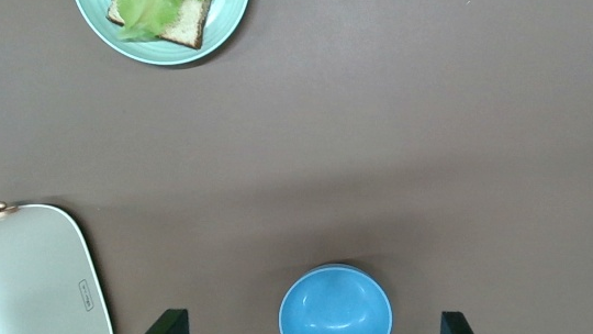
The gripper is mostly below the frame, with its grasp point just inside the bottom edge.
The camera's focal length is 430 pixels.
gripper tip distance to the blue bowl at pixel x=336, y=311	40 cm
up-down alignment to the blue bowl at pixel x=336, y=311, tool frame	down 16 cm
